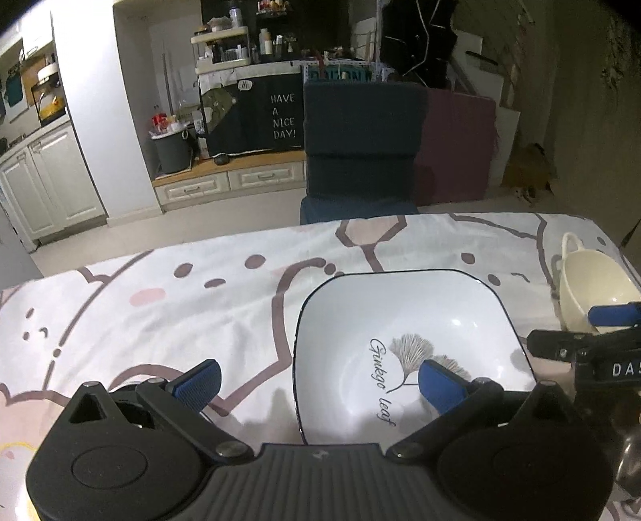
Q1. Does the patterned tablecloth at (160, 320) or the dark blue chair at (360, 140) sit farther from the camera?
[1] the dark blue chair
[2] the patterned tablecloth
A1. 1

Q2. what depth is the square white bowl at (400, 304) at
[1] 0.265 metres
[2] 0.174 metres
[3] 0.114 metres
A2. 1

Q3. Next: the point at (195, 302) or the point at (186, 495), which is closer to the camera?
[1] the point at (195, 302)
[2] the point at (186, 495)
A3. 2

Q4. How far off is the point at (411, 268) from whoever took this picture?
[1] 0.643 metres
[2] 0.324 metres
A4. 2

